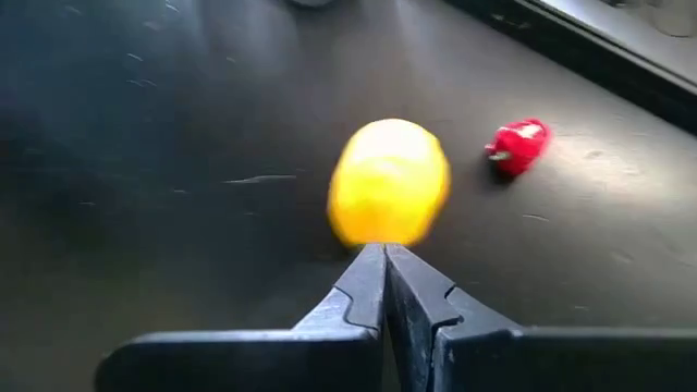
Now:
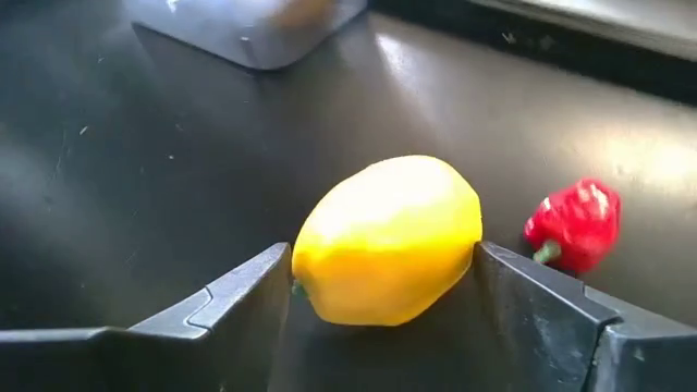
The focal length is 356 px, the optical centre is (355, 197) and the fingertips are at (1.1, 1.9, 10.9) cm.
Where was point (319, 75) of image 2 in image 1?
[346, 18]
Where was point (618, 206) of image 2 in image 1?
[549, 134]
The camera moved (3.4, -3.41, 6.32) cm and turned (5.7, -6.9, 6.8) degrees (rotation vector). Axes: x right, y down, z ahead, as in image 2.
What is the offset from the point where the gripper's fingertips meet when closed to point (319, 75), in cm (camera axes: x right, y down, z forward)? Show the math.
Match in image 1: (346, 18)
Lens distortion: small
Without the rotation = (346, 18) rotated by (-5.7, 6.9, -6.8) degrees = (370, 60)
Shift in x = 370 - 319 = 51 px
Pixels from centre = 370 - 355 = 15 px
Depth = (focal length * move right - pixels from centre * move ahead) / shift = (356 * 3.4 - 15 * 6.32) / 51 = (1210.4 - 94.8) / 51 = 1115.6 / 51 = 21.9 cm
Right of the camera = (x - centre x) * depth / focal length = (319 - 355) * 21.9 / 356 = -2.2 cm
Down from the camera = (y - centre y) * depth / focal length = (75 - 197) * 21.9 / 356 = -7.5 cm
From the fingertips = (right, down, depth) - fingertips = (-2.2, -7.5, 21.9) - (1.1, 1.9, 10.9) = (-3.3, -9.4, 11.0) cm
Would the fingertips close on that exact spot? no
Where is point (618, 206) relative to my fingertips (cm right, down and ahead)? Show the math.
Match in image 1: (549, 134)
Lens distortion: small
Without the rotation = (549, 134) rotated by (-5.7, 6.9, -6.8) degrees = (597, 140)
Shift in y = 140 - 206 = -66 px
Pixels from centre = 140 - 197 = -57 px
Depth = (focal length * move down - pixels from centre * move ahead) / shift = (356 * (-3.41) - (-57) * 6.32) / (-66) = (-1213.96 - (-360.24)) / (-66) = -853.72 / (-66) = 12.9 cm
Right of the camera = (x - centre x) * depth / focal length = (618 - 355) * 12.9 / 356 = 9.5 cm
Down from the camera = (y - centre y) * depth / focal length = (206 - 197) * 12.9 / 356 = 0.3 cm
From the fingertips = (right, down, depth) - fingertips = (9.5, 0.3, 12.9) - (1.1, 1.9, 10.9) = (8.4, -1.6, 2.0) cm
Would the fingertips close on that exact spot? no
